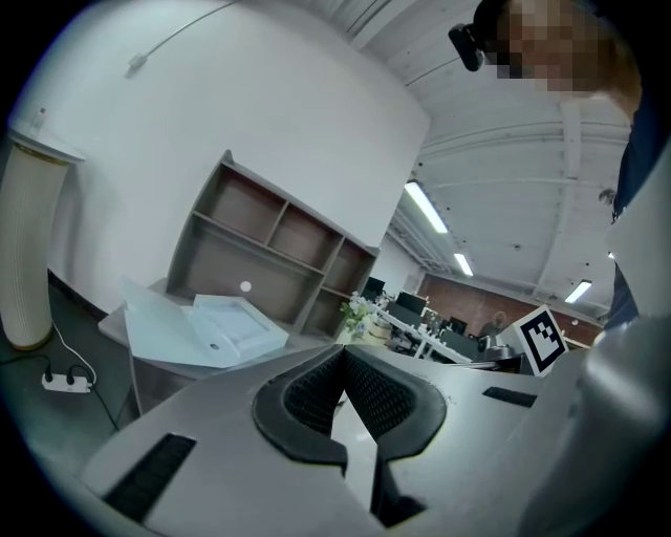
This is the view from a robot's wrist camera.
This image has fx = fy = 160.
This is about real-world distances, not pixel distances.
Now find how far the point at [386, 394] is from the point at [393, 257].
4.546 m
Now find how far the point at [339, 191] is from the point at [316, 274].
0.482 m
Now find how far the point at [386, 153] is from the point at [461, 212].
2.226 m
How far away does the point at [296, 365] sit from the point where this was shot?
0.078 m
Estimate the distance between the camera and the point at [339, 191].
0.840 m
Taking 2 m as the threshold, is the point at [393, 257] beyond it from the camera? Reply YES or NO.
YES
